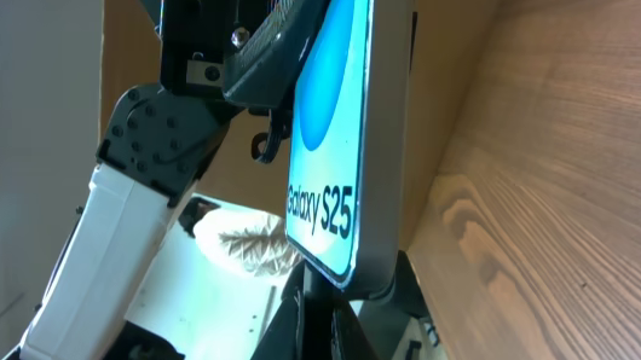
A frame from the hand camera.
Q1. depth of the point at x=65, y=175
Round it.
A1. 105 in.

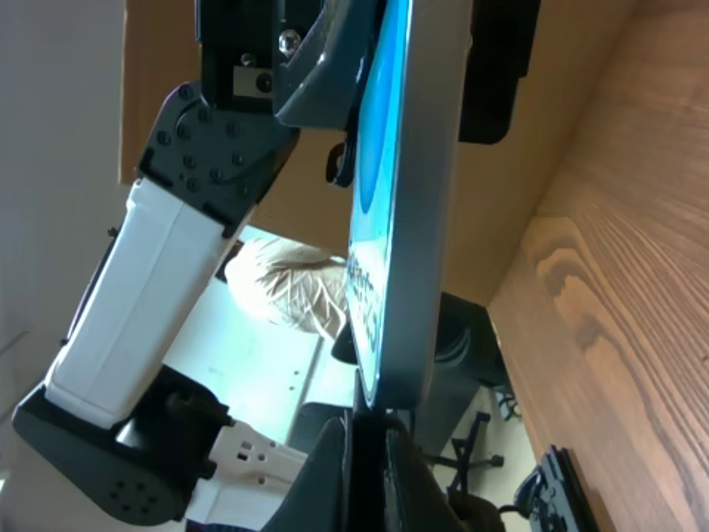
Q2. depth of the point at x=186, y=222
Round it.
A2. 11 in.

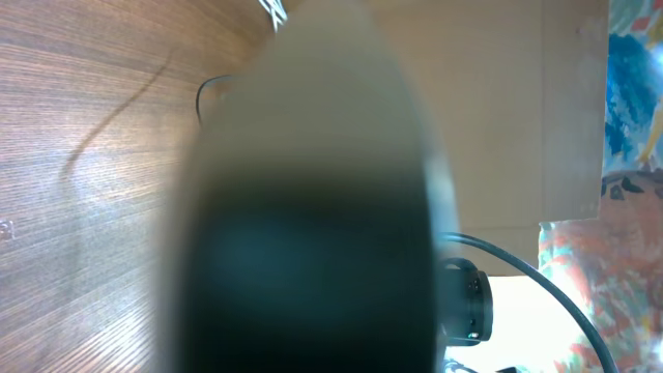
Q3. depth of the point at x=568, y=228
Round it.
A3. 90 in.

